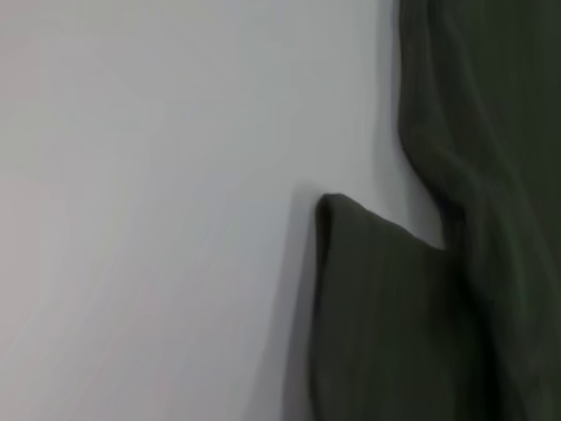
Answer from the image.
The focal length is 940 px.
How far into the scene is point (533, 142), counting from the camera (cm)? The depth is 34.3 cm.
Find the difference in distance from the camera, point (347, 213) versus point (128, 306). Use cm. About 5.9 cm.
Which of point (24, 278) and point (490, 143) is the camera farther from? The more distant is point (490, 143).
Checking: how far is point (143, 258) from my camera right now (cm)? Roughly 20.7 cm from the viewpoint.
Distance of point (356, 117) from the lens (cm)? 28.5 cm from the camera.
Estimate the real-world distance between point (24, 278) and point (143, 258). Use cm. Roughly 2.9 cm in a straight line.
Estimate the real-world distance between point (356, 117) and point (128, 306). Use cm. It's about 11.3 cm.
